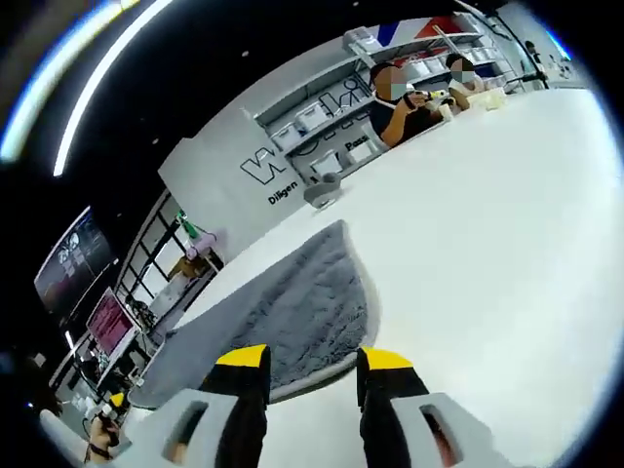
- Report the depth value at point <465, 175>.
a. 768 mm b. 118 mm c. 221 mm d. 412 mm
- c
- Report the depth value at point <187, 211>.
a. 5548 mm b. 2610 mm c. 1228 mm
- b
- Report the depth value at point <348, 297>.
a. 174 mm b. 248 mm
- a
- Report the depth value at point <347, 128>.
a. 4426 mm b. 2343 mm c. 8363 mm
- b
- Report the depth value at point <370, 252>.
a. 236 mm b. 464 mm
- a
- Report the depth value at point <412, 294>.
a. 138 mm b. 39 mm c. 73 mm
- a
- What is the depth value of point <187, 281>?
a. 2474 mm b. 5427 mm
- a
